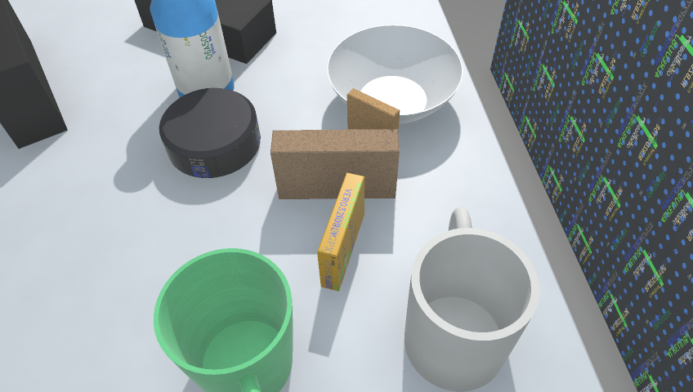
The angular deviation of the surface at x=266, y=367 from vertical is 5 degrees.
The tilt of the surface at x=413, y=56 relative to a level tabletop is 51 degrees.
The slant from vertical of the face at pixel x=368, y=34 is 22 degrees.
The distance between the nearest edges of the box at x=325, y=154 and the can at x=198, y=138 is 32 mm.
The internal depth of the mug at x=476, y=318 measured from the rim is 83 mm.
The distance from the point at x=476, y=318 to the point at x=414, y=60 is 273 mm.
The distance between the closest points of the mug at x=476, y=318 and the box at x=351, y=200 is 55 mm.
